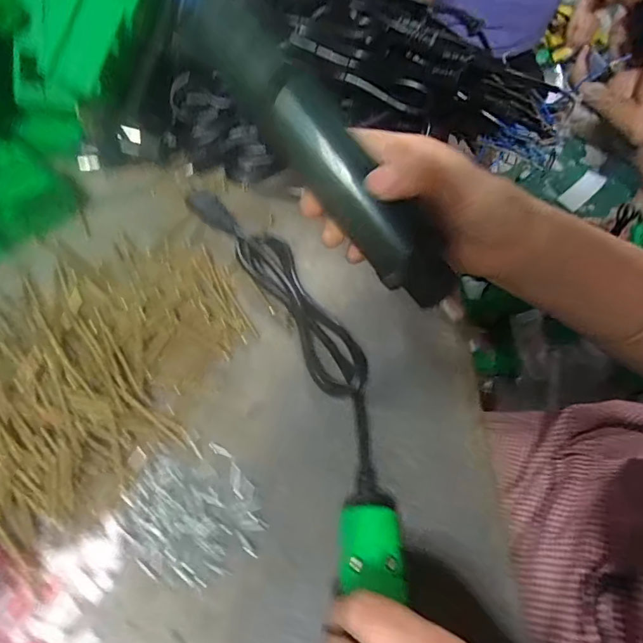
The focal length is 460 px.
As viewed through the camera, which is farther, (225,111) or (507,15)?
(507,15)

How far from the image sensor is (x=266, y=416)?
1.013ft

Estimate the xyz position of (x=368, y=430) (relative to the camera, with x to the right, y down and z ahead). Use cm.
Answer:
(3.0, 7.1, 29.7)

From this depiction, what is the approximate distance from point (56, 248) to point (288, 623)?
335 mm

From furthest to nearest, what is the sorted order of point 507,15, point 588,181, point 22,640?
point 588,181
point 507,15
point 22,640

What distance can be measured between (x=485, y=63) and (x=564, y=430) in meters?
0.357

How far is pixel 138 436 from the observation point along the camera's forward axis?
0.296m

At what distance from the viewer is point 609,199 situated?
1.518m

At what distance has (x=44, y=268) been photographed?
37.7 cm

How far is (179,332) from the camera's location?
0.332 meters

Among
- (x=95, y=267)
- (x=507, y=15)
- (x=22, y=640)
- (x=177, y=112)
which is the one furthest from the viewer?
(x=507, y=15)

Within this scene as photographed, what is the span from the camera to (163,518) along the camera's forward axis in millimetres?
273

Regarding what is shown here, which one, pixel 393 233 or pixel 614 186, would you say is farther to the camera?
pixel 614 186

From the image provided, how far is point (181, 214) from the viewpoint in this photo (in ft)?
1.314

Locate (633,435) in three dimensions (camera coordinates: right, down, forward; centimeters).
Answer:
(27.3, 10.0, 40.3)

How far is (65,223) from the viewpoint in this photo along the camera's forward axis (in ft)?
1.327

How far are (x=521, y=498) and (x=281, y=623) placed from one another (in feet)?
0.849

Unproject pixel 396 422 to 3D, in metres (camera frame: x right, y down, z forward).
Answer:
(0.049, 0.066, 0.302)

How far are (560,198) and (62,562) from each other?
1.652 m

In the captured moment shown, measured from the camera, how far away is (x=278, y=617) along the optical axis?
0.247 meters

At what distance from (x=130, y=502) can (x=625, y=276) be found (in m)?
0.333

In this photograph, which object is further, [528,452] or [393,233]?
[528,452]

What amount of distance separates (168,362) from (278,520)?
0.429ft
